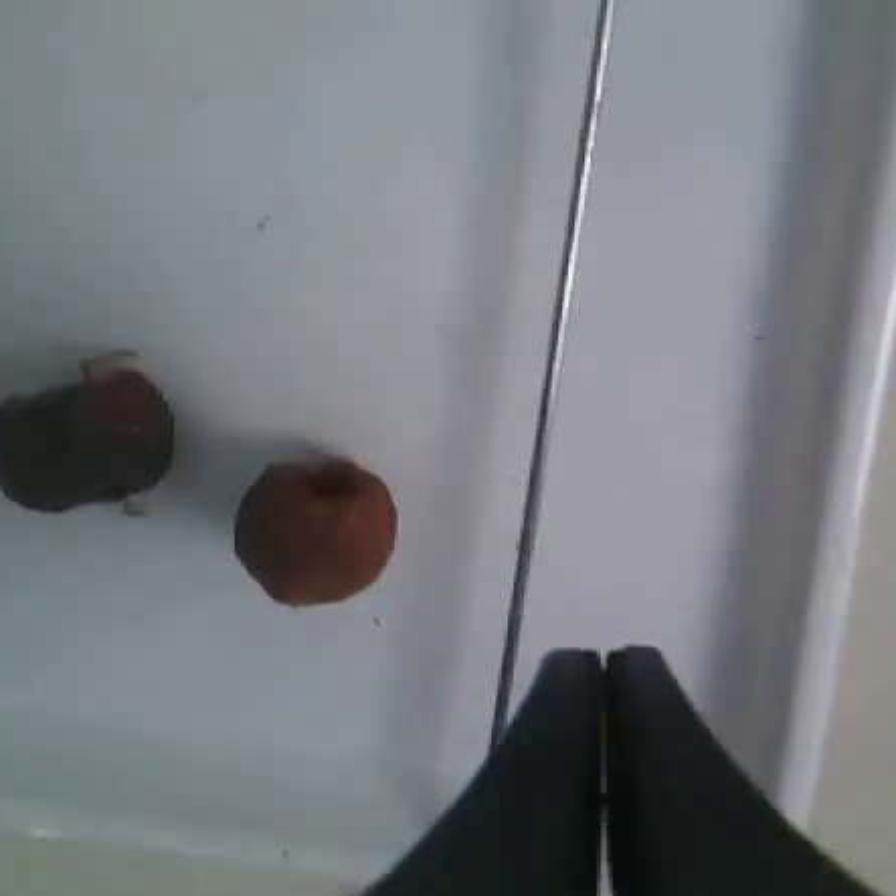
What lateral offset do the fingertips have to make up to be aligned with the white tray at [298, 203]? Answer in a sentence.
=> Measured sideways from the fingers, the position of the white tray at [298, 203] is 0.049 metres left.
Quick one: depth of the thin metal skewer at [522, 585]? Answer in a sentence.
=> The range from the camera to the thin metal skewer at [522, 585] is 0.178 metres.
If the hand keeps moving straight where it points, how far until the fingertips are level with the white tray at [298, 203]? Answer in a sentence.
=> Projected onto the approach axis, the distance from the fingertips to the white tray at [298, 203] comes to 0.066 metres.
